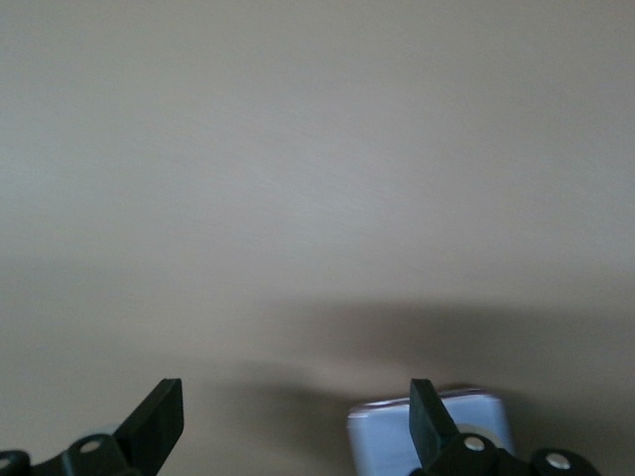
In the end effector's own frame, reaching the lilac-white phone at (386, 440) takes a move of 0.05 metres to the right, 0.05 metres down and 0.04 metres forward.
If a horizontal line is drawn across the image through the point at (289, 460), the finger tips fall above it.
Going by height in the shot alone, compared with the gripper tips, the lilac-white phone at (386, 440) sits lower.
